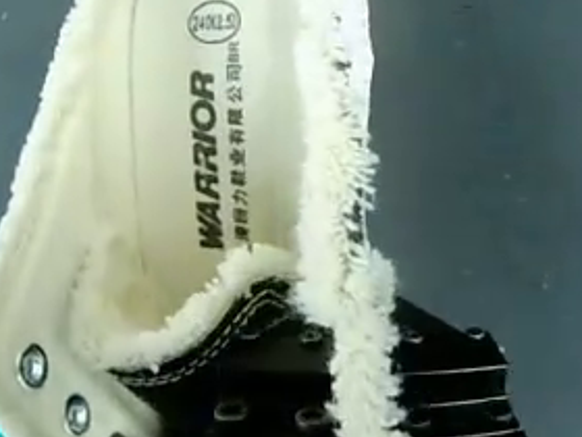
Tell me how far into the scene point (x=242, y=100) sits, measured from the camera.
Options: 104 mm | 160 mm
104 mm
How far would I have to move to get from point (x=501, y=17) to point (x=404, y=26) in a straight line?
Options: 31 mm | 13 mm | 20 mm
31 mm
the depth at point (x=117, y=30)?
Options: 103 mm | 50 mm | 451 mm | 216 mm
103 mm
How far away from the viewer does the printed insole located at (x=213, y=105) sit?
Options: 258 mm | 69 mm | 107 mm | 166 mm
107 mm
